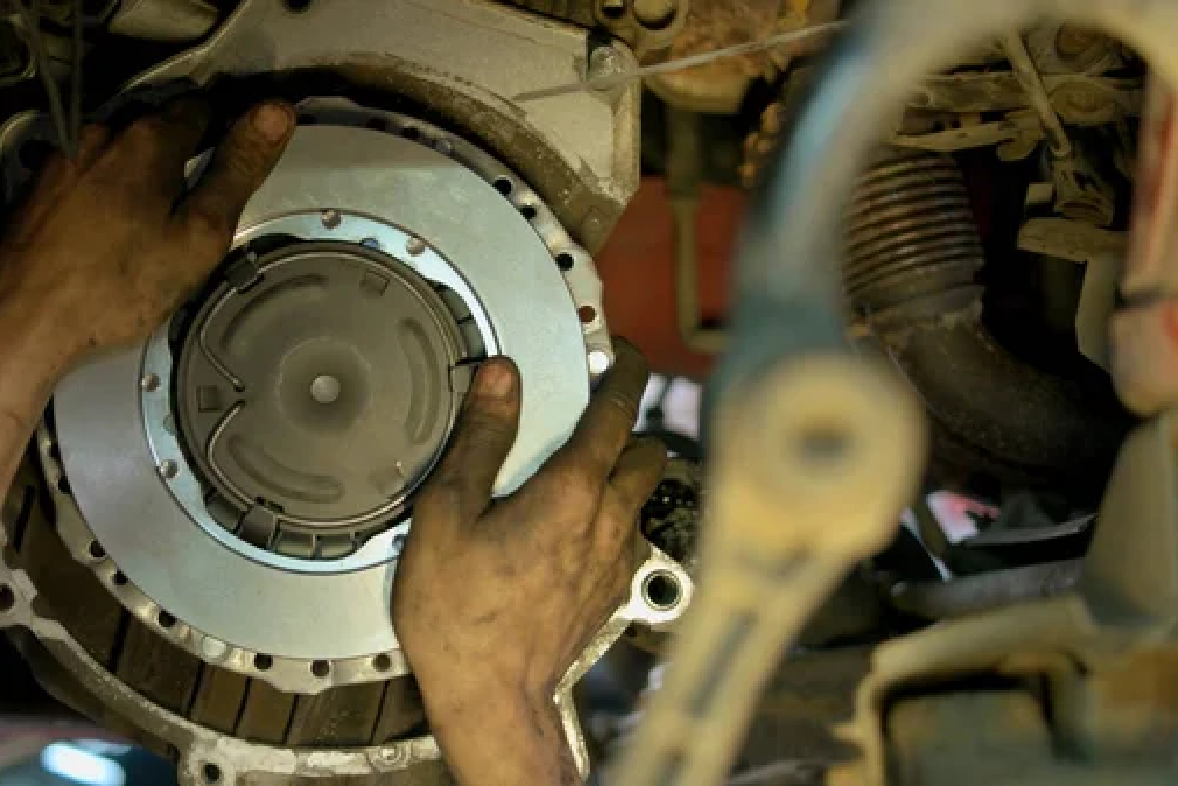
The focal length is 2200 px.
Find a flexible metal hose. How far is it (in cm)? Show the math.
Location: (957, 341)
Endpoints: (861, 178), (1069, 493)
Apparent span = sqrt((1069 - 861)^2 + (493 - 178)^2) = 377 px
Actual span ≈ 17.0 cm
Distance from the camera = focal length * actual span / apparent span = 2200 * 17.0 / 377 = 99.2 cm
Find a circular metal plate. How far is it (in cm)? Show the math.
Location: (442, 248)
Endpoints: (143, 616), (512, 173)
Apparent span = sqrt((512 - 143)^2 + (616 - 173)^2) = 577 px
Actual span ≈ 23.8 cm
Distance from the camera = focal length * actual span / apparent span = 2200 * 23.8 / 577 = 90.7 cm
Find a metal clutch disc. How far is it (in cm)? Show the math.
Location: (320, 395)
Endpoints: (143, 619), (502, 166)
Apparent span = sqrt((502 - 143)^2 + (619 - 166)^2) = 578 px
Actual span ≈ 23.9 cm
Distance from the camera = focal length * actual span / apparent span = 2200 * 23.9 / 578 = 91.0 cm
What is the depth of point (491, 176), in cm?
91.5
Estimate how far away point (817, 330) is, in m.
0.59
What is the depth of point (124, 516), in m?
0.90
